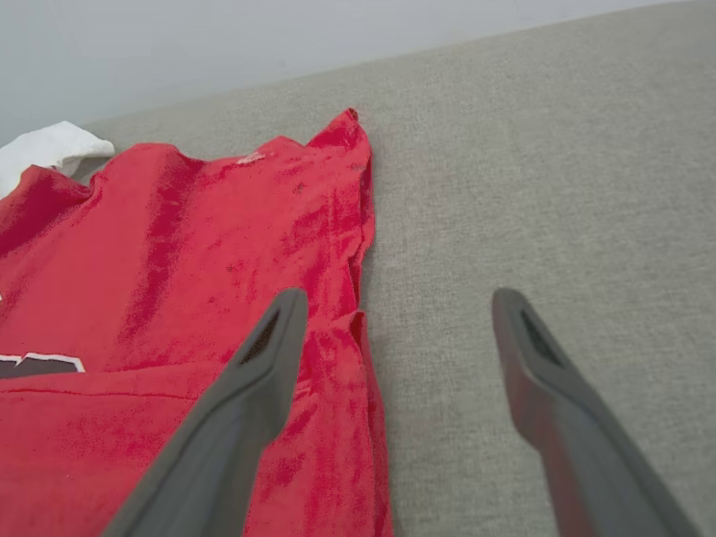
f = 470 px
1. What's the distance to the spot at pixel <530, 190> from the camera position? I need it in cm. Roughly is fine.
23 centimetres
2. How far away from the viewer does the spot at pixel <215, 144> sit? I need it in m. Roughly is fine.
0.34 metres
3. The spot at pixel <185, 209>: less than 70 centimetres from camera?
yes
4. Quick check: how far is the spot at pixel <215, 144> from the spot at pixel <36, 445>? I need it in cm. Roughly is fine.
22 centimetres
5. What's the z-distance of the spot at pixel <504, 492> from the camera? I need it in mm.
151 millimetres
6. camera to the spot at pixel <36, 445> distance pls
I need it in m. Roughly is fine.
0.20 metres
